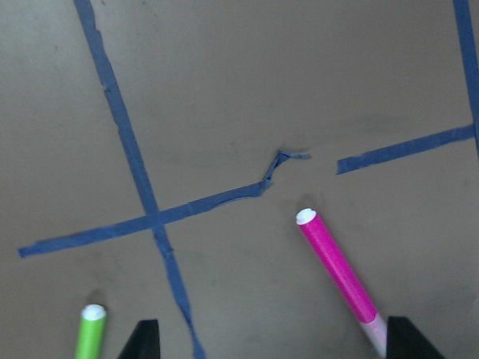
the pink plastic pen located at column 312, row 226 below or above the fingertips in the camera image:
Above
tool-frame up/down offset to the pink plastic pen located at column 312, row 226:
2.5 centimetres up
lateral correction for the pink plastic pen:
Right
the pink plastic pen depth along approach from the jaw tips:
10.3 centimetres
